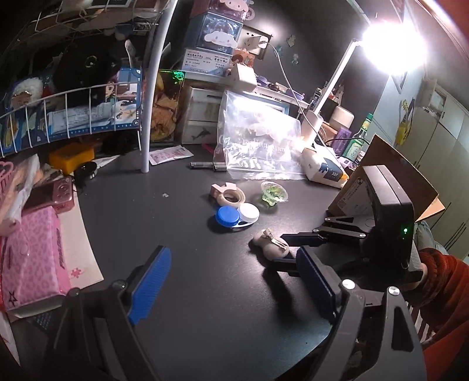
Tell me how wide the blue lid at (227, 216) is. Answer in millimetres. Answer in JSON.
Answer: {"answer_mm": 30}
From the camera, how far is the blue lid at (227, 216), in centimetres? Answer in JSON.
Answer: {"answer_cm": 22.7}
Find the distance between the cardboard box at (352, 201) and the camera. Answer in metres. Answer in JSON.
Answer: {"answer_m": 0.281}
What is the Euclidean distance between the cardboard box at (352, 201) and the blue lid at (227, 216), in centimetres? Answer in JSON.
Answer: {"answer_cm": 23.5}
